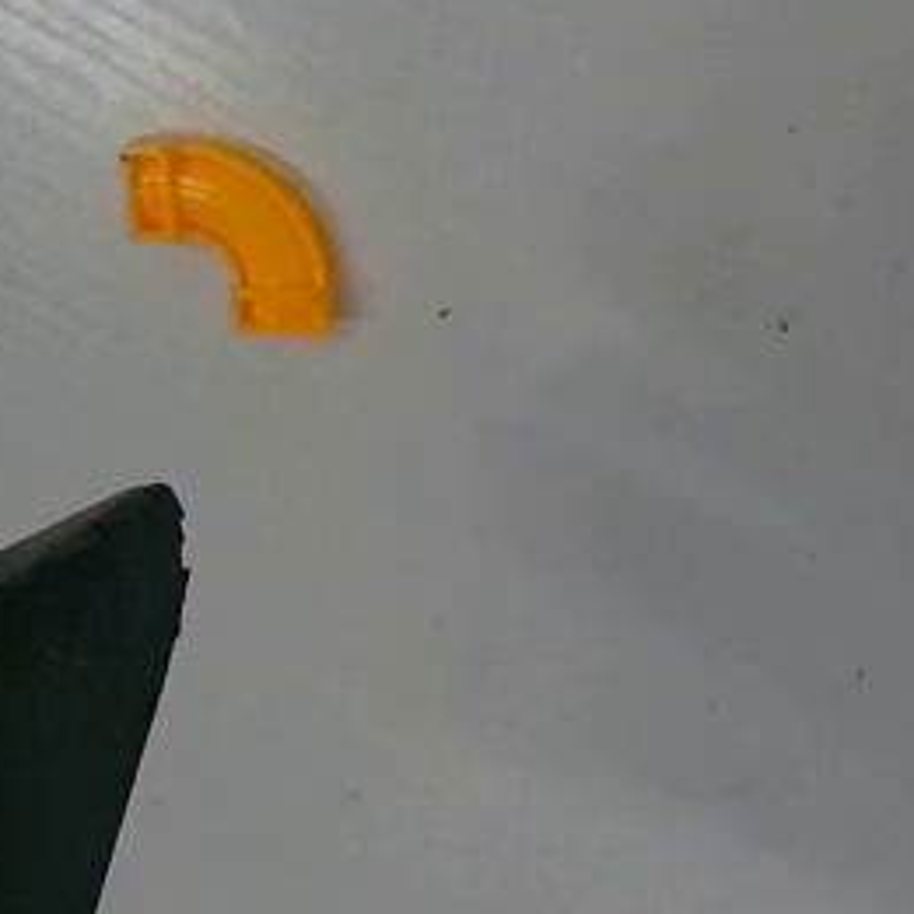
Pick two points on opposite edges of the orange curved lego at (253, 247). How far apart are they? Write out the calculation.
Real size: about 4.2 cm
Opposite edges: (133, 143), (332, 315)
Size in the image = sqrt((332 - 133)^2 + (315 - 143)^2) = 263 px
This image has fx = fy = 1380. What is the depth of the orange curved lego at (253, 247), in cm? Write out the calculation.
Distance = focal length * real size / size in the image = 1380 * 4.2 / 263 = 22.0 cm
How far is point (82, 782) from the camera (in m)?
0.123
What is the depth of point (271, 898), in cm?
28.4
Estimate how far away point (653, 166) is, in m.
0.229
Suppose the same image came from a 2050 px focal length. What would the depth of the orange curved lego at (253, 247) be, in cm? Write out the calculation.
Distance = focal length * real size / size in the image = 2050 * 4.2 / 263 = 32.7 cm
